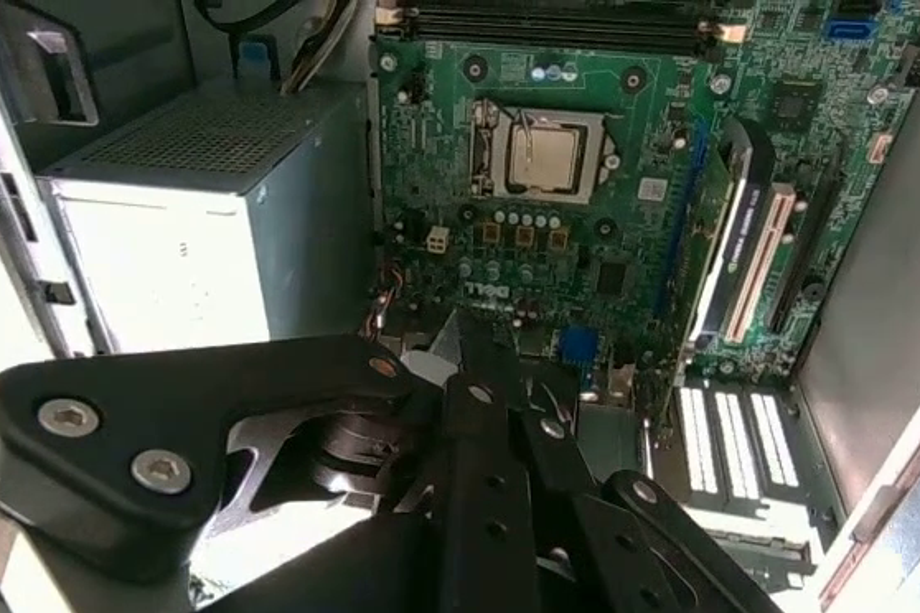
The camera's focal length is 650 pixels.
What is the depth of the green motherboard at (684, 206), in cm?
33.0
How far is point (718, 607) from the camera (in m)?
0.10
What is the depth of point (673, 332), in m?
0.32
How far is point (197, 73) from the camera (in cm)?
35.7
